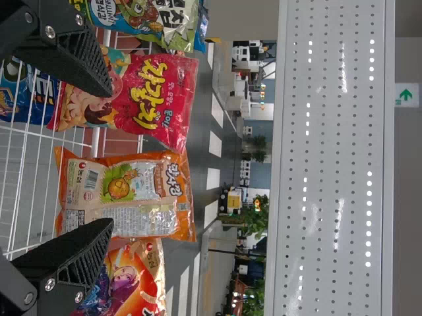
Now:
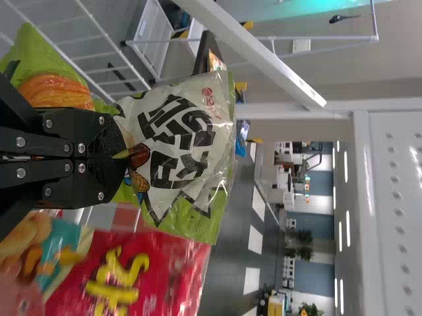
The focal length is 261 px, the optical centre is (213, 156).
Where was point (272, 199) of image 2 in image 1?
[230, 106]
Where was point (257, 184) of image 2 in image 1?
[215, 92]
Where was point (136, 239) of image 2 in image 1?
[157, 56]
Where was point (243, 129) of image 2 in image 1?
[203, 25]
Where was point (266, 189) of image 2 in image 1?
[224, 97]
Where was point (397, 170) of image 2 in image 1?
[299, 12]
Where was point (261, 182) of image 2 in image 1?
[219, 90]
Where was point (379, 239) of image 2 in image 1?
[285, 49]
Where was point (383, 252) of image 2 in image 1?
[286, 54]
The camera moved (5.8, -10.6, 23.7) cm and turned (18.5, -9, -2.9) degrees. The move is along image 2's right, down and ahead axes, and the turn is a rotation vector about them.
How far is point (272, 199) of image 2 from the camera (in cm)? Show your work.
Same point in image 1: (230, 106)
Lens distortion: small
Corrected for the turn = (230, 106) rotated by (-18.5, 9, 2.9) degrees = (272, 193)
Disparity in y = 193 - 199 = -6 px, too small to triangulate
Depth ≈ 675.9 cm
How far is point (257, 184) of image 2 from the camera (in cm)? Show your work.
Same point in image 1: (215, 92)
Lens distortion: small
Corrected for the turn = (215, 92) rotated by (-18.5, 9, 2.9) degrees = (257, 179)
Disparity in y = 179 - 184 = -5 px, too small to triangulate
Depth ≈ 608.4 cm
